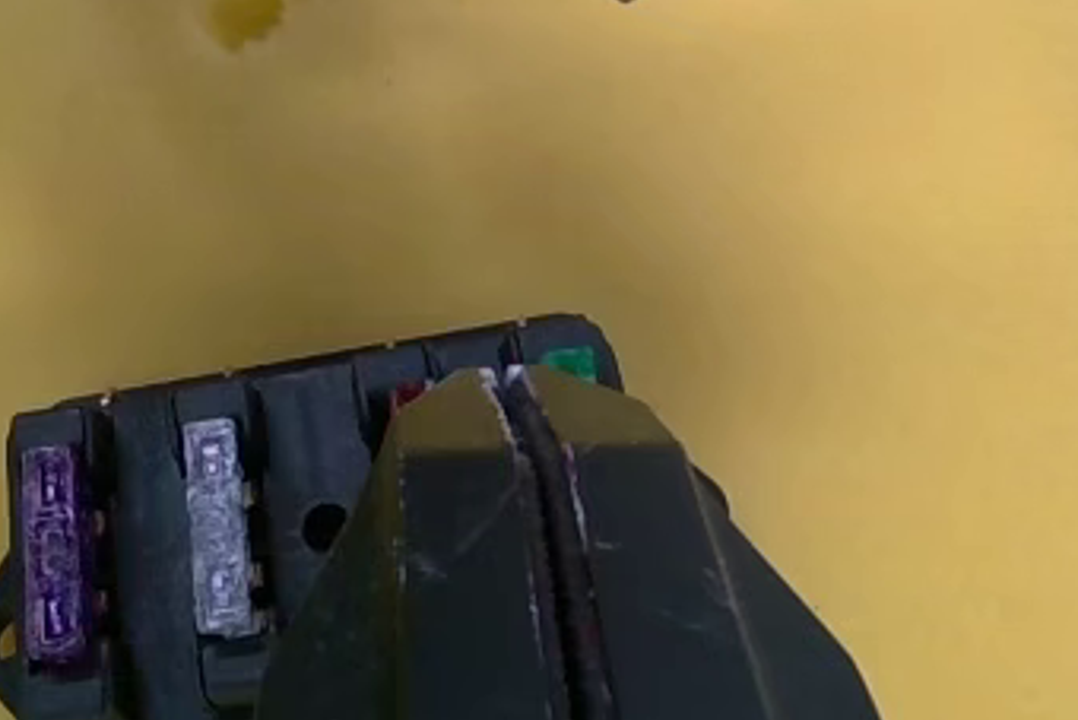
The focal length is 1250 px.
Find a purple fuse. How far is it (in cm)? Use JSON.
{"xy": [61, 575], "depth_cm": 11.6}
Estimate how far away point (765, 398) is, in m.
0.14
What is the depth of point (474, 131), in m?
0.16
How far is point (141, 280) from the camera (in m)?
0.15
